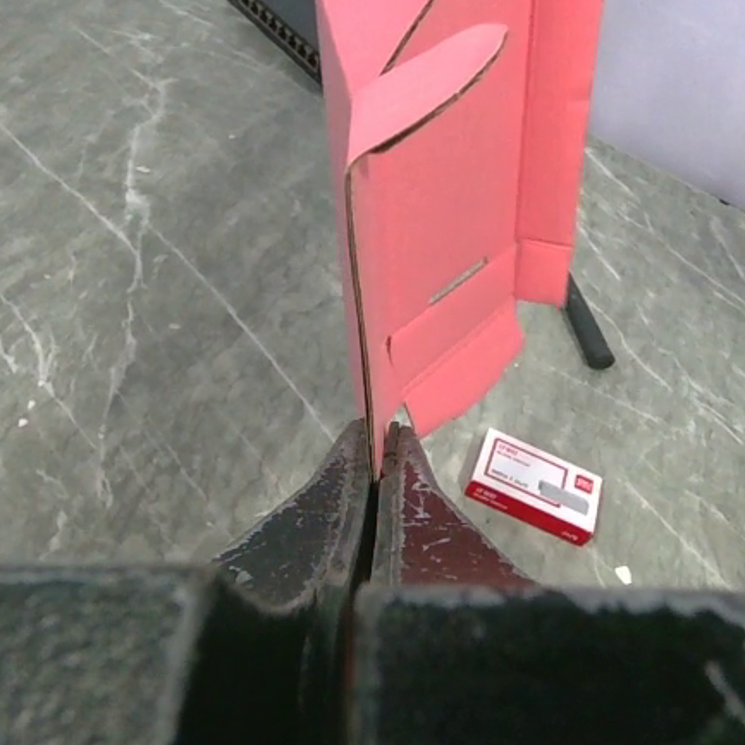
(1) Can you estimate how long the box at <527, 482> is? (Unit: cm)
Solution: 6.9
